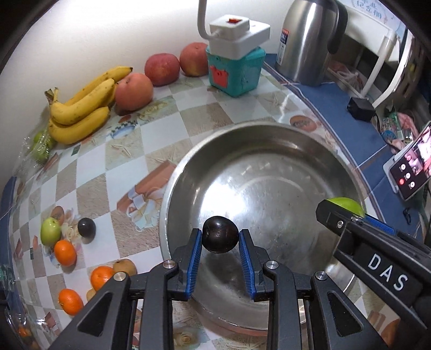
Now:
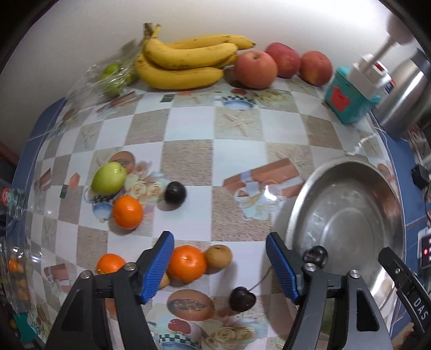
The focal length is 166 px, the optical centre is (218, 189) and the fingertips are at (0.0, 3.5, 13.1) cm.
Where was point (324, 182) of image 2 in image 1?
[203, 166]
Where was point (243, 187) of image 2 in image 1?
[132, 203]
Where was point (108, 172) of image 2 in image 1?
[46, 226]
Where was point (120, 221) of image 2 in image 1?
[60, 261]
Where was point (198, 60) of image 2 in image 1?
[85, 107]
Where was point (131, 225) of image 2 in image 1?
[68, 262]
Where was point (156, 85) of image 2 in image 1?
[66, 142]
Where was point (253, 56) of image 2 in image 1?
[126, 82]
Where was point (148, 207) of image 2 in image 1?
[78, 245]
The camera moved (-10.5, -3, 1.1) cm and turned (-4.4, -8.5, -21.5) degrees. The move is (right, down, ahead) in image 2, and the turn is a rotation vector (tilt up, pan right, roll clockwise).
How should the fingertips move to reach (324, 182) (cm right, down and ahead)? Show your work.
Same point in image 1: (203, 166)
Lens distortion: too large to triangulate
Depth by eye ≈ 17.0 cm
Right of the camera ≈ 12.8 cm
Down from the camera ≈ -0.9 cm
Offset = (right, down, depth) − fingertips = (12.8, -0.9, 17.0) − (0.0, 3.5, 13.1) = (12.8, -4.4, 3.9) cm
Is that point where the fingertips would close? no
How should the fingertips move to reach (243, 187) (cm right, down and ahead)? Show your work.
Same point in image 1: (132, 203)
Lens distortion: too large to triangulate
Depth by eye ≈ 18.8 cm
Right of the camera = (x − centre x) × depth ÷ focal length = (243 − 218) × 18.8 ÷ 166 = 2.8 cm
Down from the camera = (y − centre y) × depth ÷ focal length = (187 − 189) × 18.8 ÷ 166 = -0.2 cm
Offset = (right, down, depth) − fingertips = (2.8, -0.2, 18.8) − (0.0, 3.5, 13.1) = (2.8, -3.7, 5.7) cm
Is that point where the fingertips would close? no
